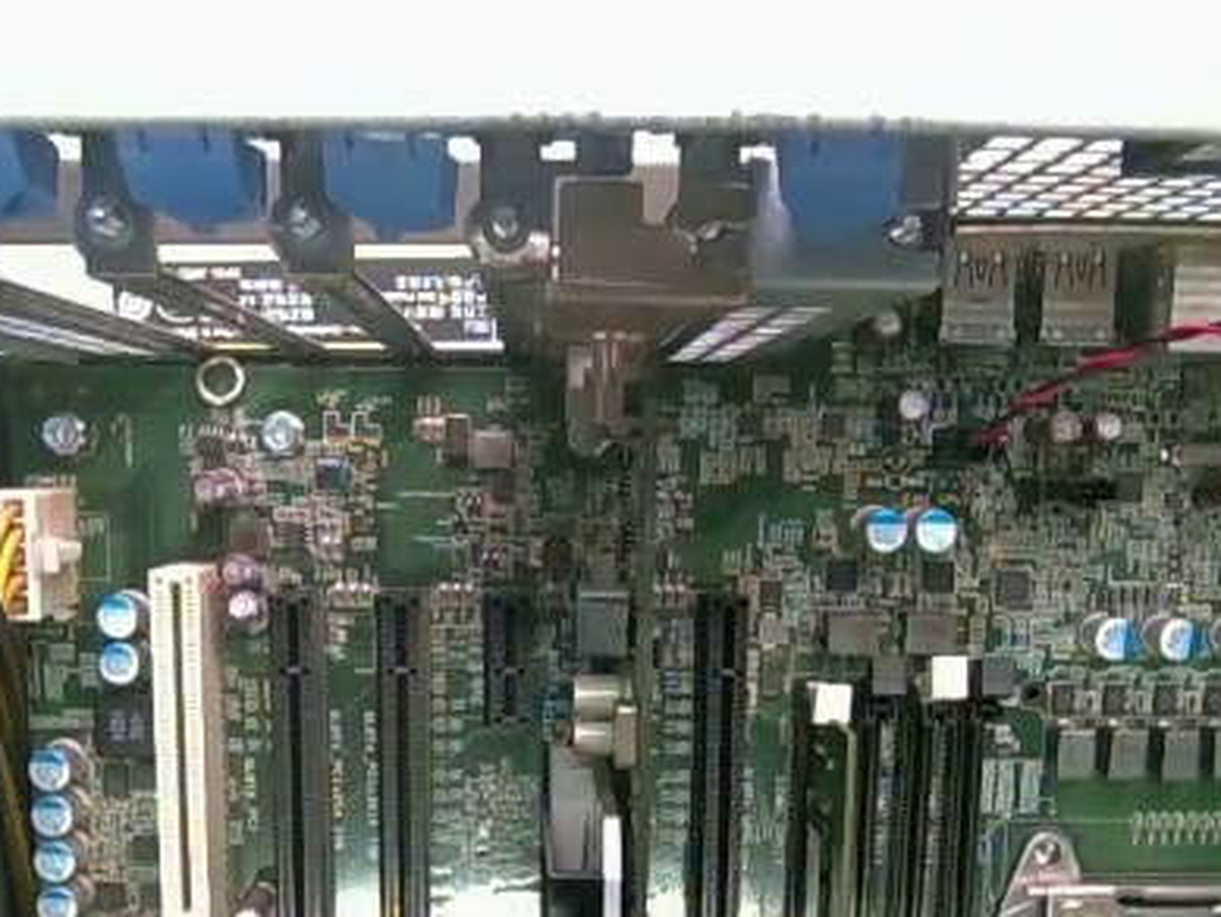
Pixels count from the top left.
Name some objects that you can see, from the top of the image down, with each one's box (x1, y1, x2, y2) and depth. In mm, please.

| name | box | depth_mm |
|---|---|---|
| blue plastic clip | [116, 126, 267, 226] | 114 |
| blue plastic clip | [323, 132, 458, 239] | 115 |
| blue plastic clip | [775, 132, 904, 242] | 114 |
| blue capacitor | [863, 509, 910, 556] | 231 |
| blue capacitor | [913, 509, 960, 556] | 230 |
| black RAM slot | [480, 594, 534, 725] | 234 |
| blue capacitor | [35, 838, 82, 886] | 237 |

